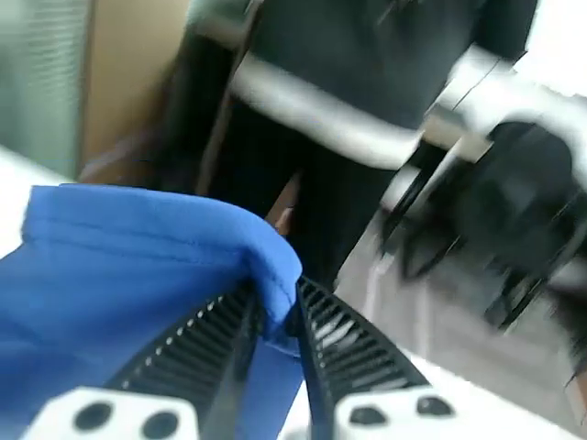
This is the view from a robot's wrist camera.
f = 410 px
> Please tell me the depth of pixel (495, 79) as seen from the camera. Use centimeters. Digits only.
175.2
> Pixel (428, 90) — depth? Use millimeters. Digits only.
751
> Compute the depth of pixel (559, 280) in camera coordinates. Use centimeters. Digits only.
201.2
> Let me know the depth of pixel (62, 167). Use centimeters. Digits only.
120.2
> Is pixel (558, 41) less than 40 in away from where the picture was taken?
no
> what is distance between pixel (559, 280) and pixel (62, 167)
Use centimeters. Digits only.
214.9
